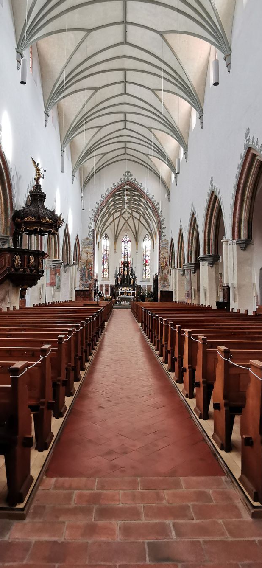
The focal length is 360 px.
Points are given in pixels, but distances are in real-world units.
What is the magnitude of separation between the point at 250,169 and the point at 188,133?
9543 millimetres

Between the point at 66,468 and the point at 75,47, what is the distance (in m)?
16.4

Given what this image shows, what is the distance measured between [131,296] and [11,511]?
35.8 m

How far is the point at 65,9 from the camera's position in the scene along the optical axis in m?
12.2

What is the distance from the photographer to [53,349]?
3.83m

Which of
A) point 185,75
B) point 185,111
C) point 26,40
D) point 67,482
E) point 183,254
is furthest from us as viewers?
point 183,254

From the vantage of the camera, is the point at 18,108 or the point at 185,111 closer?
the point at 18,108

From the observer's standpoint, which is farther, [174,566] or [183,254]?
[183,254]

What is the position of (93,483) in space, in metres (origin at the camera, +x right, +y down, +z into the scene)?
(-0.27, 1.42, 2.60)

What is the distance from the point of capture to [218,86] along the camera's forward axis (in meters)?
13.5

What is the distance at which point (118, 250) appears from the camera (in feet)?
154

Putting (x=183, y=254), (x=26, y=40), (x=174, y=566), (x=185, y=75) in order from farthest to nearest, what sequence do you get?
(x=183, y=254)
(x=185, y=75)
(x=26, y=40)
(x=174, y=566)

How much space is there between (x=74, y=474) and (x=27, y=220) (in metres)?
9.86

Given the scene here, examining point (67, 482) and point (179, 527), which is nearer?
point (179, 527)

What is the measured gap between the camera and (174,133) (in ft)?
65.7

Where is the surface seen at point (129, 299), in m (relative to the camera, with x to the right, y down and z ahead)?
(-0.12, 1.67, 38.27)

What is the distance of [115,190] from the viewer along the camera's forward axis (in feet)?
97.8

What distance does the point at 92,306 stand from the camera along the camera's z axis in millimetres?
16046

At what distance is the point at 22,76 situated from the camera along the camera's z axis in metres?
9.12

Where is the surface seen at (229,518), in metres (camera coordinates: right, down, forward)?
(0.60, 1.43, 2.24)

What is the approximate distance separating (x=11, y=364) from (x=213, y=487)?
1.69m

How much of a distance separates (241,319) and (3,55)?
32.7ft

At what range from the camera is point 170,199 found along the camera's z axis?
90.7ft
